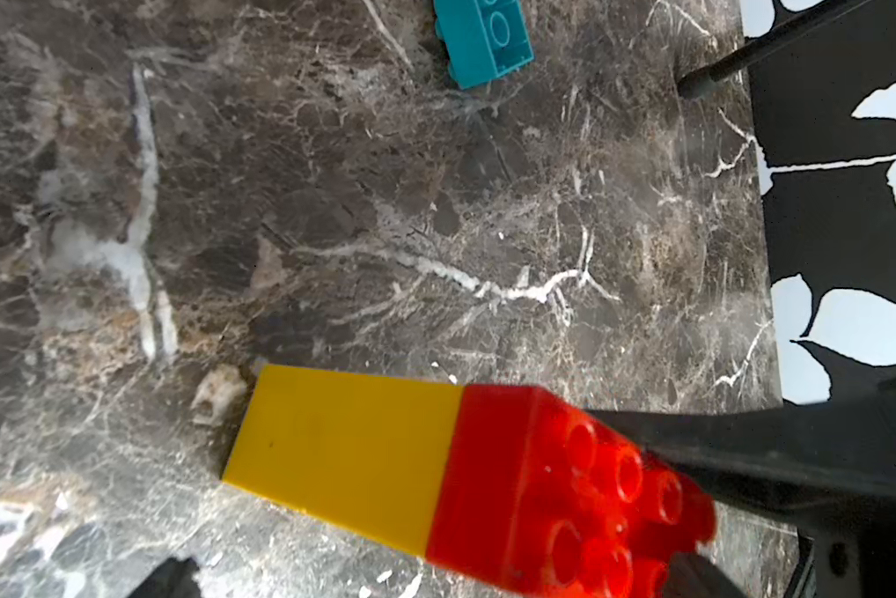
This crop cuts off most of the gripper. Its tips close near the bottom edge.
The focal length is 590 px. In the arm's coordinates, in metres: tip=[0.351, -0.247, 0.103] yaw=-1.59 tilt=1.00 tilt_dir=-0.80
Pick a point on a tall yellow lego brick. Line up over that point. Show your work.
Tall yellow lego brick: at (341, 449)
Going straight down, the gripper lands at: (176, 496)
Offset right in the image ≈ 0.016 m
Offset up in the image ≈ 0.013 m
Image right, in the arm's axes = (cos(yaw), sin(yaw)) = (cos(-1.59), sin(-1.59)) = (-0.019, -1.000)
Image up, in the arm's axes = (-sin(yaw), cos(yaw)) = (1.000, -0.019)
Move = offset right · image right + offset up · image up = 0.016 · (-0.019, -1.000) + 0.013 · (1.000, -0.019) = (0.013, -0.016) m
New position = tip + move = (0.351, -0.247) + (0.013, -0.016) = (0.364, -0.263) m
Distance to move = √(0.013² + (-0.016)²) = 0.021 m
Lined up before the move (within 0.02 m)? 0.021 ≥ 0.02, so no
